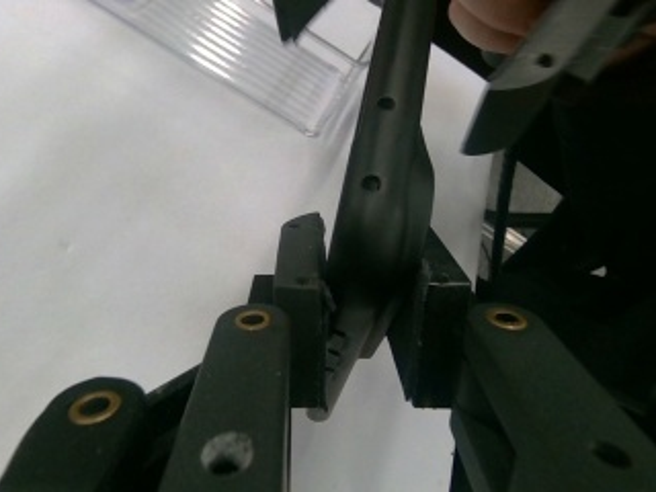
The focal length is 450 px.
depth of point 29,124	0.24 m.
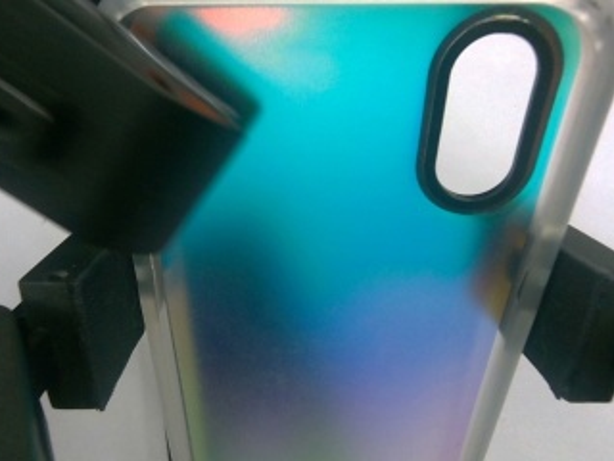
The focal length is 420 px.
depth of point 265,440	0.11 m.
